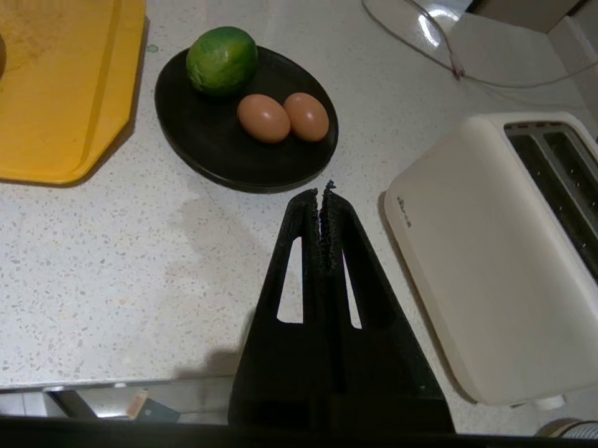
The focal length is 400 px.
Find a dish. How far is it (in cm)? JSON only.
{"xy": [215, 137], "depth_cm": 41.6}
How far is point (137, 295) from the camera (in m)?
0.332
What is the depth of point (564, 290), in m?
0.272
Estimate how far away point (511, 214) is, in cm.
29.8
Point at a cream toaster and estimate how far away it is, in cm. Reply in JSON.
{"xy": [533, 249], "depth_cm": 28.7}
